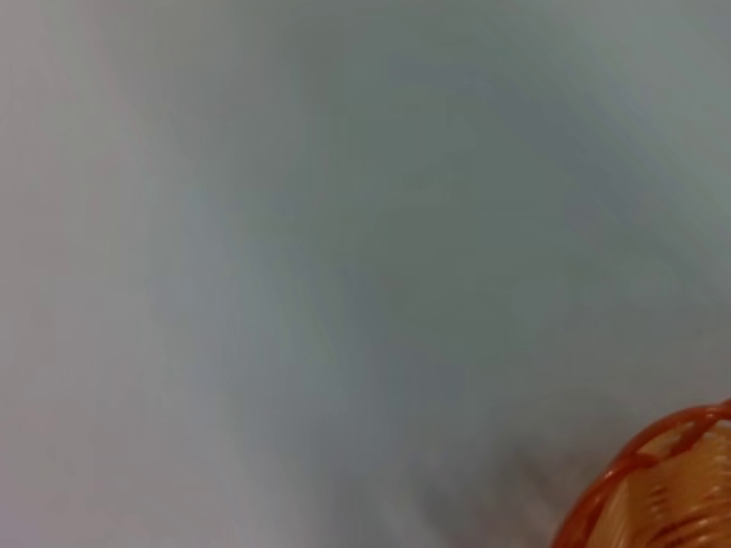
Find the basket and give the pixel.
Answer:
[716,502]

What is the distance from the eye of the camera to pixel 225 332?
211 mm

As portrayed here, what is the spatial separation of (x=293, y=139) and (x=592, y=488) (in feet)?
0.402

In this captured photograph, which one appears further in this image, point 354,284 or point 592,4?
point 592,4

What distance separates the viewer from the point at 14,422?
196 mm

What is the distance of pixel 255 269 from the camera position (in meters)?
0.218

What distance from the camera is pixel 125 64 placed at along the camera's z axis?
0.232 meters

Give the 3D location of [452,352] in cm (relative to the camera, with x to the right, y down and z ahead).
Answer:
(2.3, 2.1, 22.0)

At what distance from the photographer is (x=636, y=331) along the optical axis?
9.14 inches

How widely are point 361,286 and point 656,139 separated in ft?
0.350

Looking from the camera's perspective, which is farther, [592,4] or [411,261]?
[592,4]

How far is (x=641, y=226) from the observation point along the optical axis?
244 millimetres

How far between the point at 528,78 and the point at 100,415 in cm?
15.7

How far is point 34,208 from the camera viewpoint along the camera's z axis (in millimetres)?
214

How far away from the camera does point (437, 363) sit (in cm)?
21.8

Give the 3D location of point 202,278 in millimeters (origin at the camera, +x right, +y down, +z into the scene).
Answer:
(-42, 1, 215)
